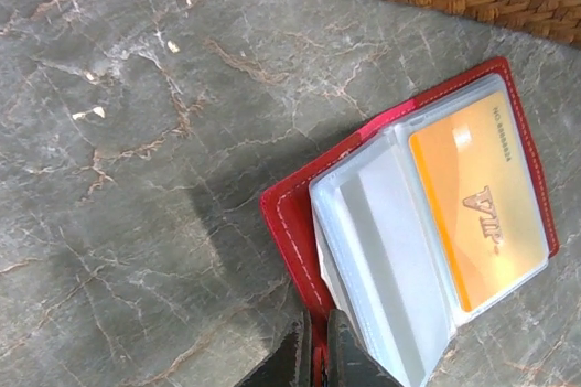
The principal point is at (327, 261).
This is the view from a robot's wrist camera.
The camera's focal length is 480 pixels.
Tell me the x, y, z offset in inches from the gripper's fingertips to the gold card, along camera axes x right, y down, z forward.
(2.4, -2.5, 2.0)
